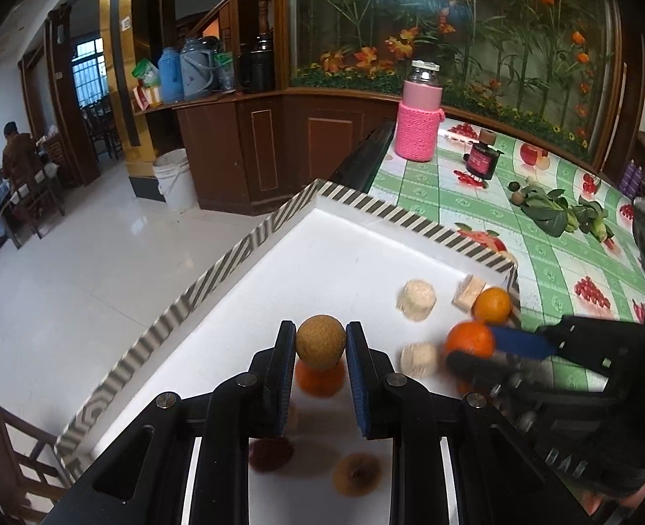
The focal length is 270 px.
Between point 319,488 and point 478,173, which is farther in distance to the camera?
point 478,173

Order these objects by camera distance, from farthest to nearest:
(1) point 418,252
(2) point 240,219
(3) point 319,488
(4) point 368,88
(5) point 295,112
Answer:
(2) point 240,219 > (5) point 295,112 > (4) point 368,88 > (1) point 418,252 > (3) point 319,488

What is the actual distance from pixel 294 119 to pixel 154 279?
1.120 m

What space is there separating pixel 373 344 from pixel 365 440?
70 millimetres

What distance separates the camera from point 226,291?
19.7 cm

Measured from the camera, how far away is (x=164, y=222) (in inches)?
61.40

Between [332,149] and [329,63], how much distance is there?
1.549 ft

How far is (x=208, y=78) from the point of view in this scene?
1.046m

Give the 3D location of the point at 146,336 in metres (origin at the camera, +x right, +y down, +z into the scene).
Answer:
(-0.107, 0.045, 0.132)

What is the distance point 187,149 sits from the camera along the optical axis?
133.7 centimetres

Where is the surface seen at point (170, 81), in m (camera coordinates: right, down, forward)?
(-0.841, -1.014, 1.053)

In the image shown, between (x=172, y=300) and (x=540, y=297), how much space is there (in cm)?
133.7

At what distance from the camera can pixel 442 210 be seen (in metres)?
0.332

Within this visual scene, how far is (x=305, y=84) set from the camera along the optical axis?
1.139m

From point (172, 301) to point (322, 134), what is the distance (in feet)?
3.683

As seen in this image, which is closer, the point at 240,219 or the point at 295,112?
the point at 295,112

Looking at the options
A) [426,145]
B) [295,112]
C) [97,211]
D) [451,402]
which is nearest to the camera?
[451,402]

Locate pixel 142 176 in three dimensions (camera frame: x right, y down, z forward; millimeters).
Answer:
(-1385, -670, 1640)

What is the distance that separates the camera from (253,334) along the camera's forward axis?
181 mm

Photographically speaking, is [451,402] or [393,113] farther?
[393,113]

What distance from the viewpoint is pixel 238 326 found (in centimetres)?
18.3

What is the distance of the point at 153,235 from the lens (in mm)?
1464

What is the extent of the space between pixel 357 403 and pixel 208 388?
0.376 ft
